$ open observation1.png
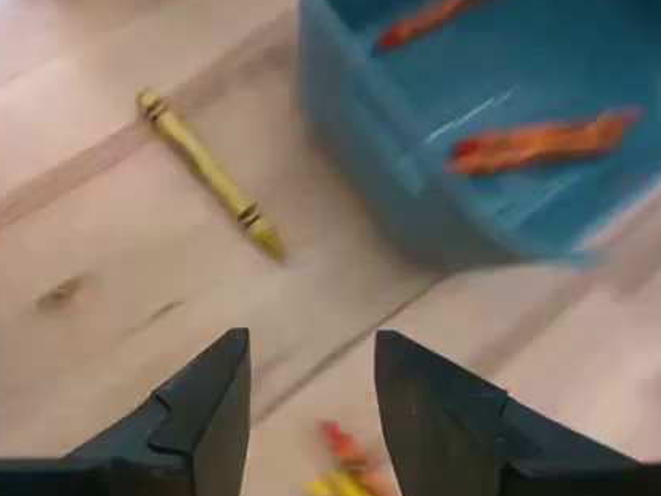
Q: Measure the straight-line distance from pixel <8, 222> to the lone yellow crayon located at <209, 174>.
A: About 0.083 metres
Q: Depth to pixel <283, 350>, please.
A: About 0.208 metres
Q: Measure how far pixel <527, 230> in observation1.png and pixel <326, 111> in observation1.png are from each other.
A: About 0.102 metres
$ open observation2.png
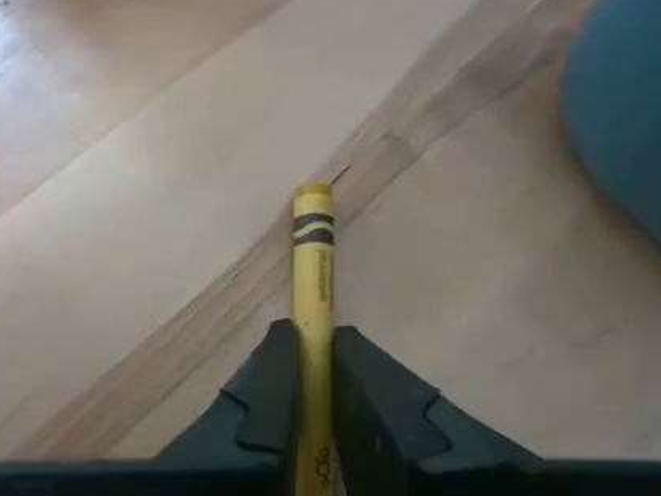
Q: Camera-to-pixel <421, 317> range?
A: About 0.103 metres
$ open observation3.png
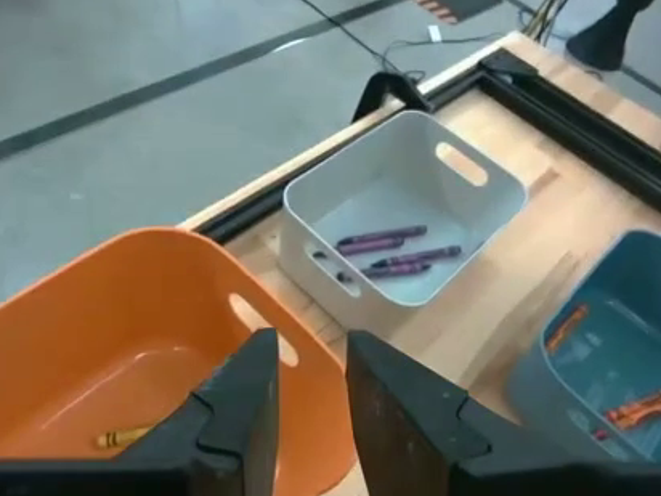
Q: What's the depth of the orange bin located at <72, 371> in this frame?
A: About 0.333 metres
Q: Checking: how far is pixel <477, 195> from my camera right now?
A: About 0.512 metres
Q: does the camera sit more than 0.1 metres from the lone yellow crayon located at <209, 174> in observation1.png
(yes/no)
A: Yes
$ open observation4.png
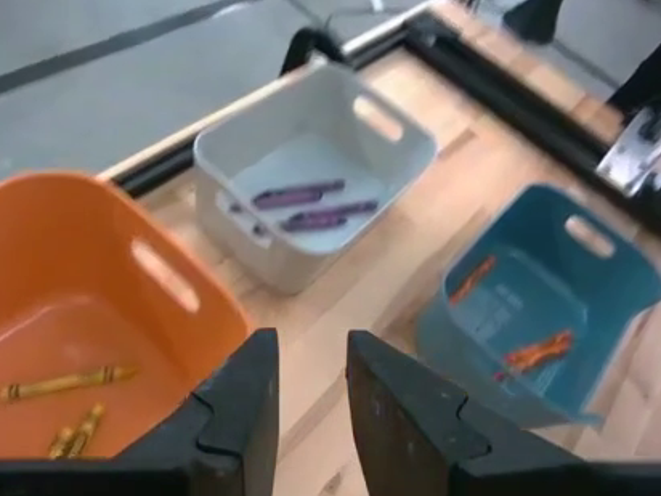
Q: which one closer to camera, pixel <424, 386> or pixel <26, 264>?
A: Pixel <424, 386>
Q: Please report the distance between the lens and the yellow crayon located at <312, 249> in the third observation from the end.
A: About 0.099 metres
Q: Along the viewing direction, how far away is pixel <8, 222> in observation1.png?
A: About 0.193 metres
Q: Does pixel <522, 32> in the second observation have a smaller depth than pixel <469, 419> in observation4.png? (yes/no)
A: No
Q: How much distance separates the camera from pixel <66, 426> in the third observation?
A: About 0.332 metres
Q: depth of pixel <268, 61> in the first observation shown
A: About 0.241 metres
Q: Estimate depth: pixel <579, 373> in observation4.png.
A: About 0.453 metres
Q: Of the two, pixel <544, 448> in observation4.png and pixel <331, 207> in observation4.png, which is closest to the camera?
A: Pixel <544, 448> in observation4.png
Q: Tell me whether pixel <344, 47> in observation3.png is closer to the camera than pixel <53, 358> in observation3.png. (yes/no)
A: No
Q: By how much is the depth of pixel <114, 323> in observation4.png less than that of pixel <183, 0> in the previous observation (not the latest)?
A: 1.823 metres
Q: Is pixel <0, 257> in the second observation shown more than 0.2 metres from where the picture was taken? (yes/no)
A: No
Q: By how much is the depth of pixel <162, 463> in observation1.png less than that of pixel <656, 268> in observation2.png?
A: 0.059 metres
